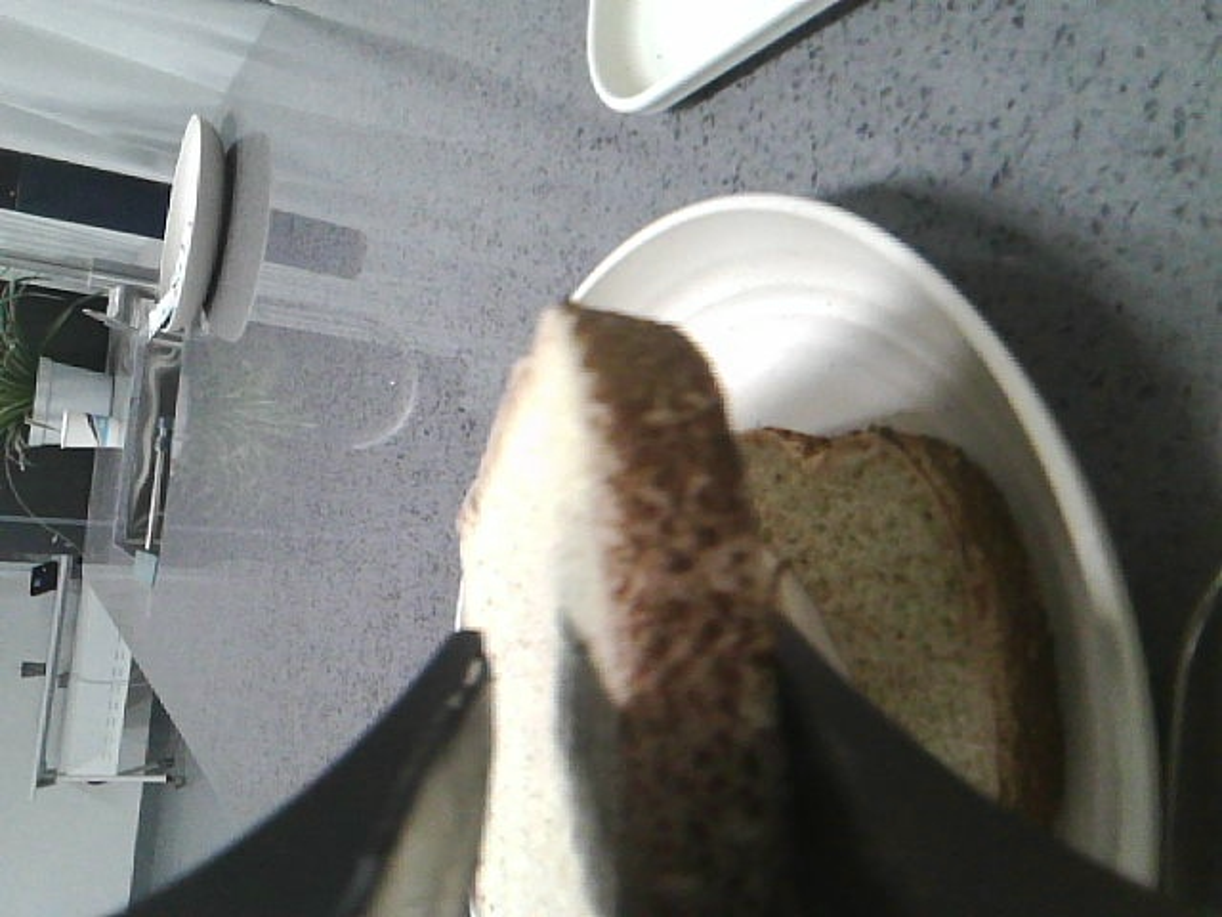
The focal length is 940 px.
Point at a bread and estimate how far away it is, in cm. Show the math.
Pixel: (892, 530)
Opposite edges: (835, 438), (1057, 806)
Size in pixels = √((1057 - 835)² + (806 - 438)²) = 430 px
Actual size ≈ 6.1 cm
Depth = focal length · actual size / size in pixels = 940 · 6.1 / 430 = 13.3 cm
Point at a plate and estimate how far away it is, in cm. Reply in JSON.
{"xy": [829, 333], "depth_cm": 17.8}
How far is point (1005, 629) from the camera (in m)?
0.128
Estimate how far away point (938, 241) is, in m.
0.172
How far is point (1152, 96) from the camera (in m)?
0.143
